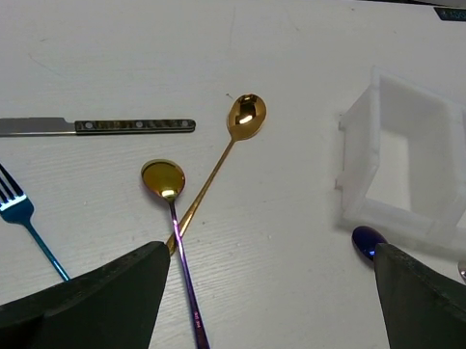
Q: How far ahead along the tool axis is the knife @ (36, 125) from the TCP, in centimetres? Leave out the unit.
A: 19.9
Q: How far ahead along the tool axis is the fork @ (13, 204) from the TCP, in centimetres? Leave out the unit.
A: 11.8
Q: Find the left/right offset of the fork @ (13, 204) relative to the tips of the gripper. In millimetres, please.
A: left: 222
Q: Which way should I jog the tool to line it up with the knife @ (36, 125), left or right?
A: left
